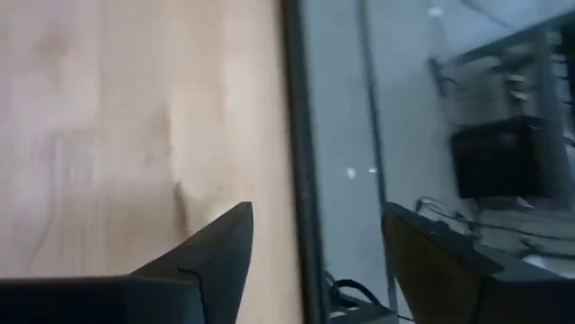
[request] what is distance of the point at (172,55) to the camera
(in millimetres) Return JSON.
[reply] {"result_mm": 237}
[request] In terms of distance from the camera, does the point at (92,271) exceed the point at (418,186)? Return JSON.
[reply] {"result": false}
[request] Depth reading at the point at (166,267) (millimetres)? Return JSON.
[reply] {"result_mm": 58}
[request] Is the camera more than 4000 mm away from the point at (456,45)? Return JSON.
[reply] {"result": false}
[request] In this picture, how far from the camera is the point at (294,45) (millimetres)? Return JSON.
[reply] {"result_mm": 292}
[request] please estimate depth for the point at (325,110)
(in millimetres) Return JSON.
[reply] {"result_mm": 1472}
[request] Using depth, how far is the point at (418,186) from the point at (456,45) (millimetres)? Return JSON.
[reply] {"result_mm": 1309}
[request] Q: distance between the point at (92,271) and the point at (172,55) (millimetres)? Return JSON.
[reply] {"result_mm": 171}
